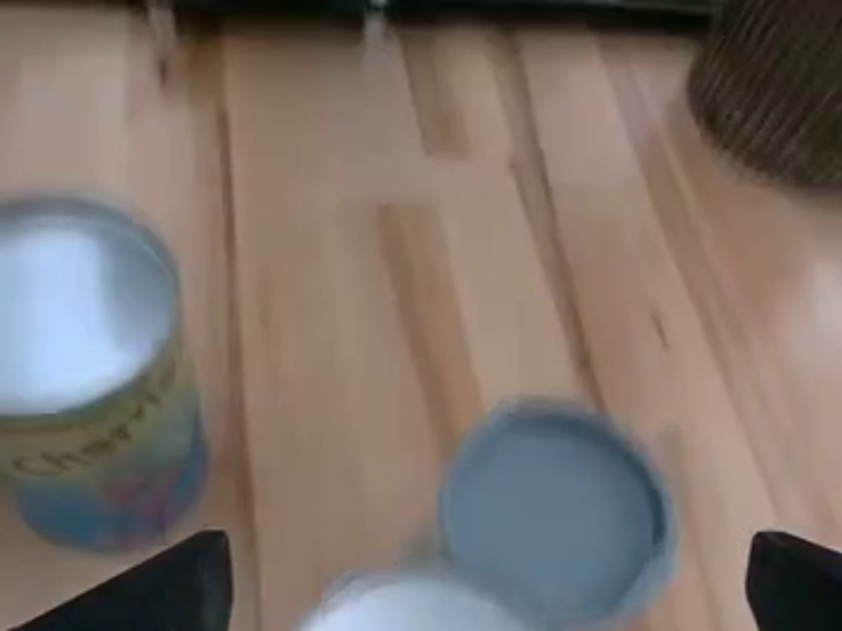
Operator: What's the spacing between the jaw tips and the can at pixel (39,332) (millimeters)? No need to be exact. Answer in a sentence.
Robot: The distance from the fingertips to the can at pixel (39,332) is 140 millimetres.
